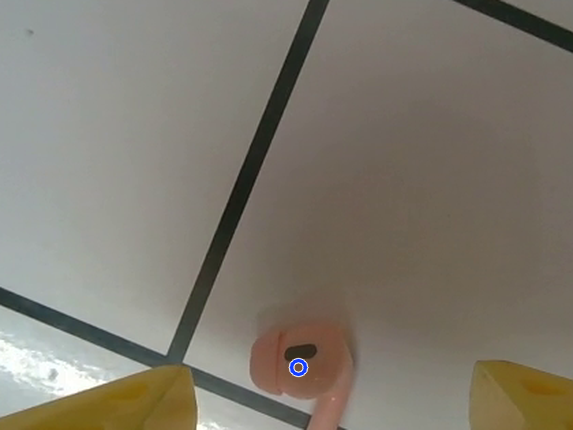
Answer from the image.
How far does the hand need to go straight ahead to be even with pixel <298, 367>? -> 1.3 centimetres.
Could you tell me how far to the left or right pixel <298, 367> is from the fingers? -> Left 0.7 centimetres.
